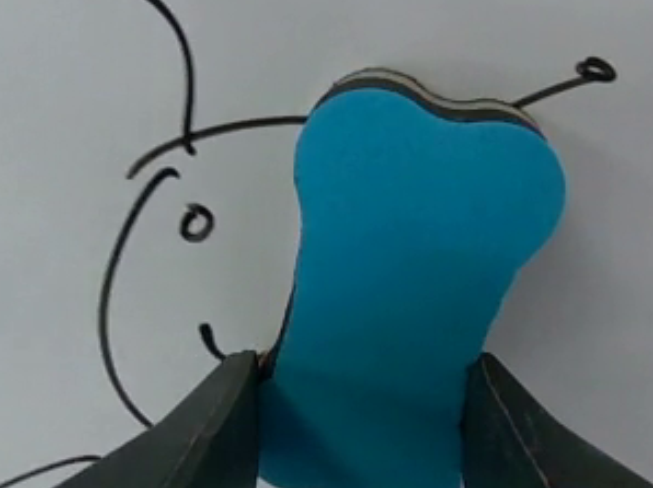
Locate the eraser and estimate the distance from the camera (centimeters). -> 408,279, 13.2 cm
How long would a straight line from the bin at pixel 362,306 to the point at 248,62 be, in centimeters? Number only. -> Bin not found.
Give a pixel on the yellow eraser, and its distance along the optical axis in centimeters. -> Yellow eraser not visible.
